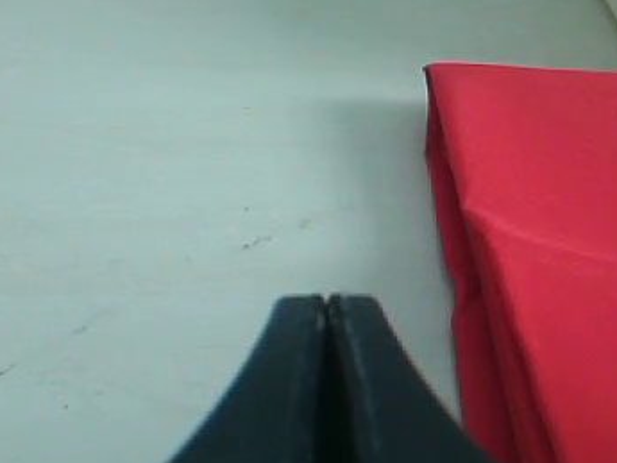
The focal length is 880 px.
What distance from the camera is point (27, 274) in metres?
0.354

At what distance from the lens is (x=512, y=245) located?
1.064 ft

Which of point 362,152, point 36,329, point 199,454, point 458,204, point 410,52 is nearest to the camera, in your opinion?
point 199,454

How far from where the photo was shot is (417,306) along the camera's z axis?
34.4 centimetres

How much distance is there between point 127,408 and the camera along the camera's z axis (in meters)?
0.309

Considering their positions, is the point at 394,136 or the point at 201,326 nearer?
the point at 201,326

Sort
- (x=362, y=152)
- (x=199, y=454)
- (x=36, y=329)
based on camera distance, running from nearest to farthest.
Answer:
1. (x=199, y=454)
2. (x=36, y=329)
3. (x=362, y=152)

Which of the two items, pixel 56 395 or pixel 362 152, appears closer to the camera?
pixel 56 395

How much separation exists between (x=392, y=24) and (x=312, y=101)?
0.096m

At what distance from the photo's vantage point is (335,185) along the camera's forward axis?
39.8 cm

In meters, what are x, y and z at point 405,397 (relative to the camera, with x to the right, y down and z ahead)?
(0.010, 0.016, 0.091)

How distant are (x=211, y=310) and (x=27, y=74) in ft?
0.647

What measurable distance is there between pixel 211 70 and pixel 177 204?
0.110m

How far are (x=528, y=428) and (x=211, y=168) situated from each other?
0.192 metres

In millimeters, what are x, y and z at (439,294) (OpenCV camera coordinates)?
(51, 24, 349)

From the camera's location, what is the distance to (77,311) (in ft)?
1.117

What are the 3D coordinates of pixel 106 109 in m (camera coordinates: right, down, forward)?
(-0.101, -0.061, 0.438)

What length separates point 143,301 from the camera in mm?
345

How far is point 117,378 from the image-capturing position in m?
0.318

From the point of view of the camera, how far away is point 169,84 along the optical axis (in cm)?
45.6

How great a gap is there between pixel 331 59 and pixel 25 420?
0.842ft

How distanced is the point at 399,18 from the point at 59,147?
0.711 ft

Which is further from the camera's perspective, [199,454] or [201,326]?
[201,326]
